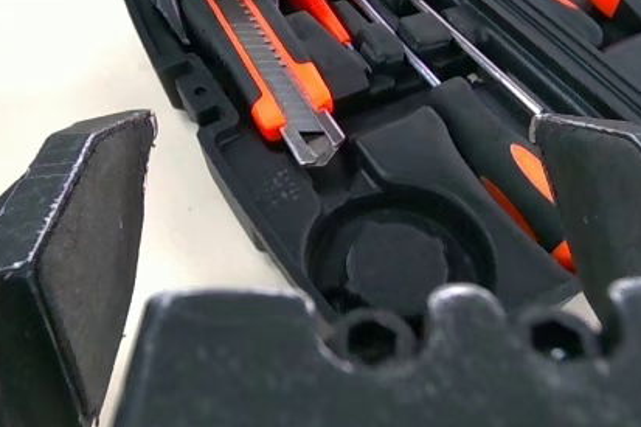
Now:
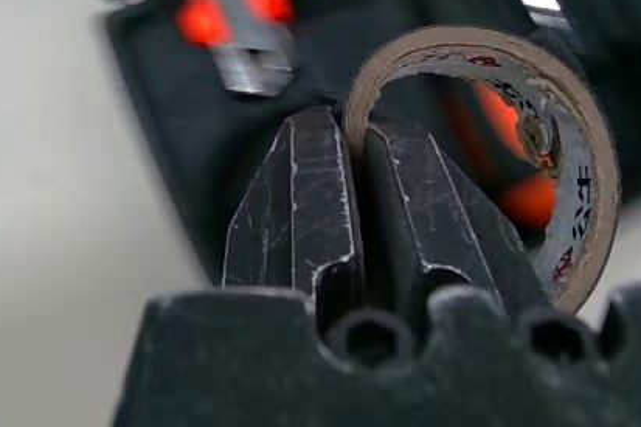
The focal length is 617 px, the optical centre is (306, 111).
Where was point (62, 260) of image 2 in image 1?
hidden
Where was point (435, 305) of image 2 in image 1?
on the gripper
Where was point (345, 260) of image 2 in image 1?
on the gripper
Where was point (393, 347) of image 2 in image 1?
on the gripper
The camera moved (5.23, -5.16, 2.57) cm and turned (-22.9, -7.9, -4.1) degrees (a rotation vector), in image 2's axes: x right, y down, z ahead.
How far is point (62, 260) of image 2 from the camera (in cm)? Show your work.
Match in image 1: hidden, so can't triangulate
Depth by eye ≈ 17.9 cm
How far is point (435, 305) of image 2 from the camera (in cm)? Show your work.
Match in image 1: it moves with the camera, so can't triangulate
Depth by eye ≈ 6.2 cm
